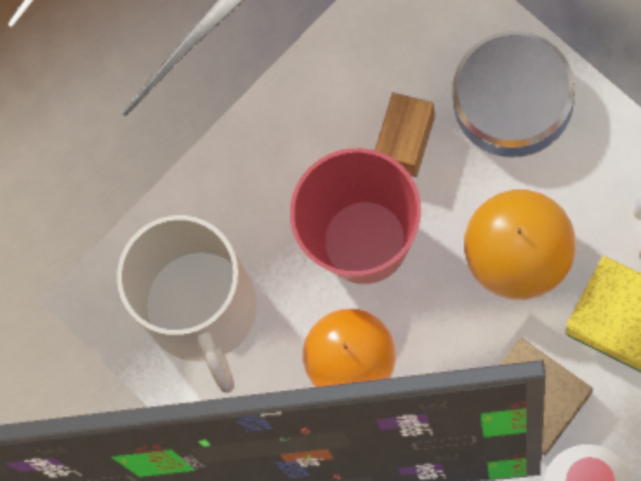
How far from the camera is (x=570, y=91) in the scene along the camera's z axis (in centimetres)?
149.0

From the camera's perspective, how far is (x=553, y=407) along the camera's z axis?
1.45m

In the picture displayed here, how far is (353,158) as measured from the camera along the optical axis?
1447 mm

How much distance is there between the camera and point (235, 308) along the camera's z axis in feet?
4.69

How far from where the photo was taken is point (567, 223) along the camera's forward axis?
1.45 metres

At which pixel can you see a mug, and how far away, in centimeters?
[188, 290], 151.3 centimeters

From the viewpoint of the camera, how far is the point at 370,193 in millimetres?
1500

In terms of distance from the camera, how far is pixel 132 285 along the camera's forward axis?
57.41 inches

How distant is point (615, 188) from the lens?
4.940ft
